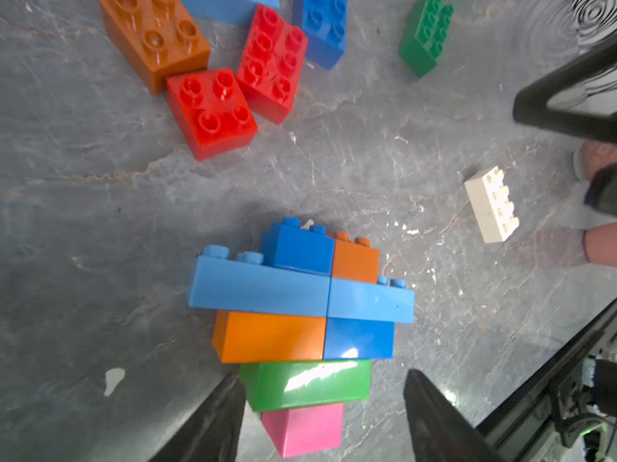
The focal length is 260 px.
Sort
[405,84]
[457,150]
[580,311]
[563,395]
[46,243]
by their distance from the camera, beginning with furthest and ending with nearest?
[580,311], [563,395], [457,150], [405,84], [46,243]

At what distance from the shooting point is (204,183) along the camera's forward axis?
0.14 metres

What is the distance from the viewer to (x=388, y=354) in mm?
145

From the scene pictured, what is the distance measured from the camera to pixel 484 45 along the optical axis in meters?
0.30

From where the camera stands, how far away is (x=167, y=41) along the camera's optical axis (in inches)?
4.62

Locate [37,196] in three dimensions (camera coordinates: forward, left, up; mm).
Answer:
(111, 110, 13)

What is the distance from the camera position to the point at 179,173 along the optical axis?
13.6 cm

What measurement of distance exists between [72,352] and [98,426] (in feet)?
0.10

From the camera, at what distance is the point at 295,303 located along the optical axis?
12.4 centimetres

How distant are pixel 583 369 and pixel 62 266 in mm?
524

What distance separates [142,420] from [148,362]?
0.076ft

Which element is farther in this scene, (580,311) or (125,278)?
(580,311)

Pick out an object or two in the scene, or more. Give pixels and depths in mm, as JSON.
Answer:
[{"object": "part-built lego heart", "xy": [300, 307], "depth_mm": 125}]

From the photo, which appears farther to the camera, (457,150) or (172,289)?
(457,150)

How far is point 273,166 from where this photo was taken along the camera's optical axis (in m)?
0.16

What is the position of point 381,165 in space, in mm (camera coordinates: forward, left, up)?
(201, -58, 48)

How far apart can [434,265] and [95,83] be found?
0.804ft

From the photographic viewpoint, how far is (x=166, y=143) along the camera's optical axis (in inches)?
5.31
